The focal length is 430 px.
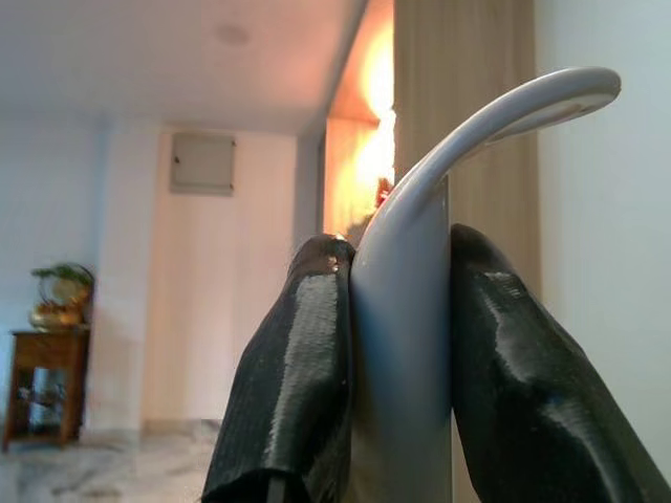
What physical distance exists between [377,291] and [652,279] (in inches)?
38.19

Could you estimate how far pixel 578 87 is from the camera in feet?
0.22

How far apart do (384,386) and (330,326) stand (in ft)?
0.07

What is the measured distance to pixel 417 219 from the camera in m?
0.07

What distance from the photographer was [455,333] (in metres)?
0.07

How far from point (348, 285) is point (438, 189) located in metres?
0.03

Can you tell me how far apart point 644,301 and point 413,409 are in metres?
0.97

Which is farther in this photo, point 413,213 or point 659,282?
point 659,282

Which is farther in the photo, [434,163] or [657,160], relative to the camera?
[657,160]

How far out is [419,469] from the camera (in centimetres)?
7.7

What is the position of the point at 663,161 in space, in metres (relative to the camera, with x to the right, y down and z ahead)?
(0.635, -0.162, 0.818)

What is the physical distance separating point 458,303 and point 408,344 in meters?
0.01

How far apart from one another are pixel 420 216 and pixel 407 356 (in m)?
0.03

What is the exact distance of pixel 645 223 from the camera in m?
0.84

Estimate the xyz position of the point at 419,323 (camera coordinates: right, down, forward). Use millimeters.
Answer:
(15, 13, 74)

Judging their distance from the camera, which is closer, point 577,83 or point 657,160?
point 577,83

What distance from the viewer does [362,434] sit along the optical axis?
0.252ft

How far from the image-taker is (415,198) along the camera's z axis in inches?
2.97

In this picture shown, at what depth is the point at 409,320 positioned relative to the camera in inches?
2.89

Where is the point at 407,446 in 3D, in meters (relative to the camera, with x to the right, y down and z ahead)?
(0.013, 0.036, 0.076)

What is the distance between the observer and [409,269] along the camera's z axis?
0.241ft
